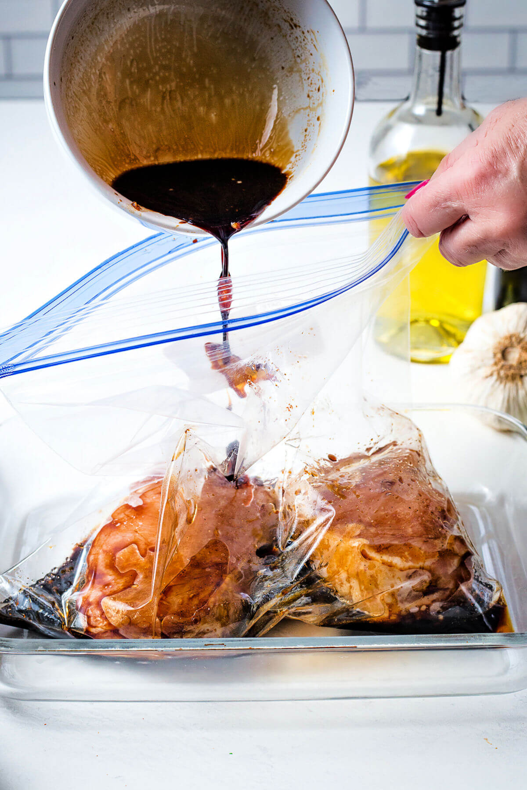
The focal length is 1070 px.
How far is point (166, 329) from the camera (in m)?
0.507
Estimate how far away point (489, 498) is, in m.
0.606
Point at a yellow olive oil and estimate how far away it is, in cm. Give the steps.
Position in the image: (427, 284)
Opposite edges: (413, 151), (435, 361)
Size in pixels = √((435 - 413)² + (361 - 151)²) = 211 px
Real size ≈ 14.3 cm
Depth = focal length · real size / size in pixels = 1070 · 14.3 / 211 = 72.5 cm
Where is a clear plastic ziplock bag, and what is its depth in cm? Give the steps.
Position in the image: (375, 533)
Opposite edges: (299, 424), (451, 633)
Size in pixels = √((451 - 299)² + (633 - 424)²) = 258 px
Real size ≈ 12.7 cm
Depth = focal length · real size / size in pixels = 1070 · 12.7 / 258 = 52.7 cm
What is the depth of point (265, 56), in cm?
51.6
